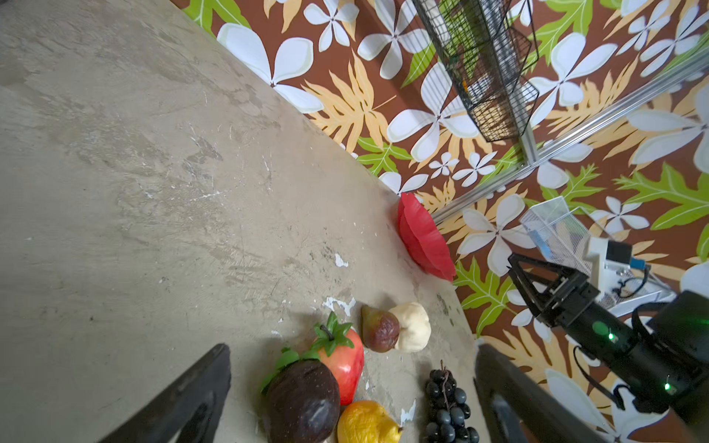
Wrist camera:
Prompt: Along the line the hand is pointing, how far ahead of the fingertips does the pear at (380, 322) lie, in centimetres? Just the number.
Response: 16.9

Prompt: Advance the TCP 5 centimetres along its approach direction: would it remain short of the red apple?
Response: Yep.

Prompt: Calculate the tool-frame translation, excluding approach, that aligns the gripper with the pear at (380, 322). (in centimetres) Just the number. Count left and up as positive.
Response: [-3.8, -16.7]

